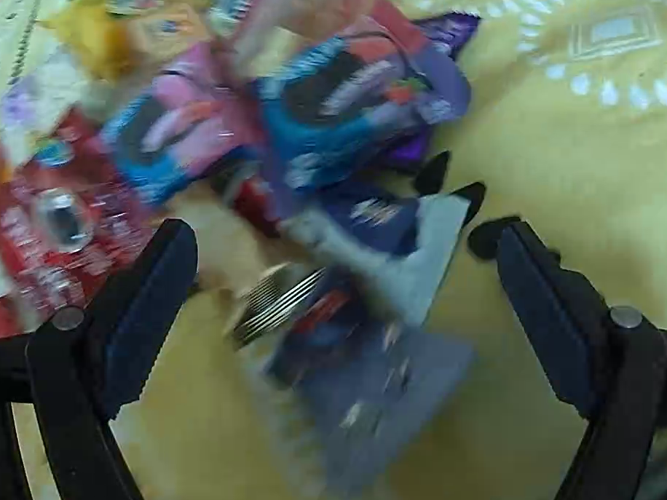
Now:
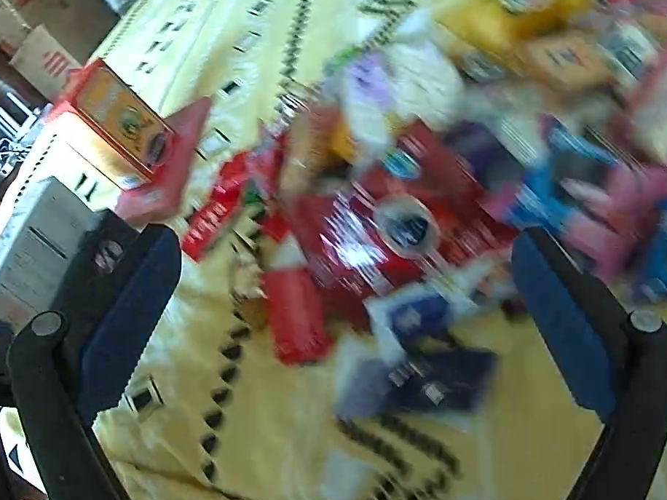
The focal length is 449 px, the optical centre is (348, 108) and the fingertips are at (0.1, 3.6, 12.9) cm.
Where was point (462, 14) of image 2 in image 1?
[69, 23]
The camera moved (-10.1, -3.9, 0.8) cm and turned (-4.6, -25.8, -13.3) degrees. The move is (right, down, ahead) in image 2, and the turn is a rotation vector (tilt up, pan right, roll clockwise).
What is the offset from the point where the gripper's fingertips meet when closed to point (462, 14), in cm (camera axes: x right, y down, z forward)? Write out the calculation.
Match in image 1: (69, 23)
Lens distortion: too large to triangulate
Estimated depth ≈ 27.2 cm
Right of the camera ≈ 7.1 cm
Down from the camera ≈ -5.9 cm
From the fingertips = (right, down, depth) - fingertips = (7.1, -5.9, 27.2) - (0.1, 3.6, 12.9) = (7.0, -9.5, 14.3) cm
Is that point where the fingertips would close? no
